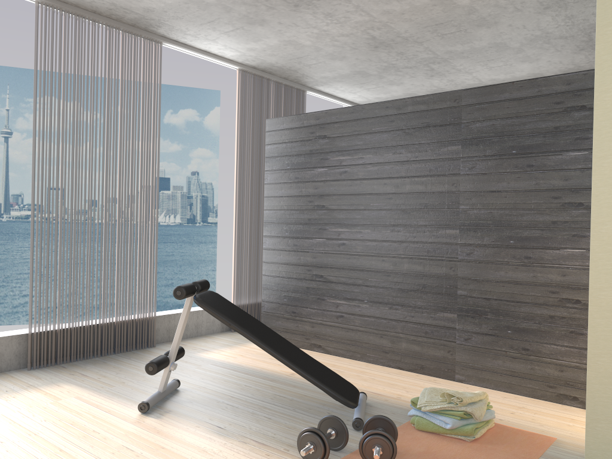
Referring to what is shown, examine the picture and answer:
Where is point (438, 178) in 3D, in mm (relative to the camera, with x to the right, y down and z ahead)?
(999, -384, 3984)

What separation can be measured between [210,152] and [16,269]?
521 inches

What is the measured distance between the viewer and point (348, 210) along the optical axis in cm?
451

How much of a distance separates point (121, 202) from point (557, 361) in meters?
3.56

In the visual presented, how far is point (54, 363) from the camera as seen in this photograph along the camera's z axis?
160 inches

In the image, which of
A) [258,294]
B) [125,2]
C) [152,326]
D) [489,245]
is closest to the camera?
[489,245]

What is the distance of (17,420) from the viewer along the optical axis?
2.93 metres

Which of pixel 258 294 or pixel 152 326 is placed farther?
pixel 258 294

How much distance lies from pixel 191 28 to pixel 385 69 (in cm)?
205

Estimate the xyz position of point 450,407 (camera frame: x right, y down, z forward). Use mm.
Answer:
(775, 958, 2847)

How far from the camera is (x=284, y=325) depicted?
16.2 ft

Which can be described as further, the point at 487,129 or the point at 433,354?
the point at 433,354

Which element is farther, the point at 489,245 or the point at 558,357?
the point at 489,245

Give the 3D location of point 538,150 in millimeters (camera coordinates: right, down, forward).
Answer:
(1549, -528, 3536)

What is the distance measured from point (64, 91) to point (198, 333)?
99.4 inches

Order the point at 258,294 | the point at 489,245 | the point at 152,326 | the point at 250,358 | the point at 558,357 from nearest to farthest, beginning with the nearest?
the point at 558,357 < the point at 489,245 < the point at 250,358 < the point at 152,326 < the point at 258,294

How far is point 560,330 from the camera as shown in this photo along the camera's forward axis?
344 centimetres

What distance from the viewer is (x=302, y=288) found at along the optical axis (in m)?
4.82

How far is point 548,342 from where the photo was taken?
3479 mm

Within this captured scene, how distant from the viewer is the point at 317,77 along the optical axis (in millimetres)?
5888

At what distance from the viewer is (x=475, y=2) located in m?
3.85

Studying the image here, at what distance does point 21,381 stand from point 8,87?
31.6 metres

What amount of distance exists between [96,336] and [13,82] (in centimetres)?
3124
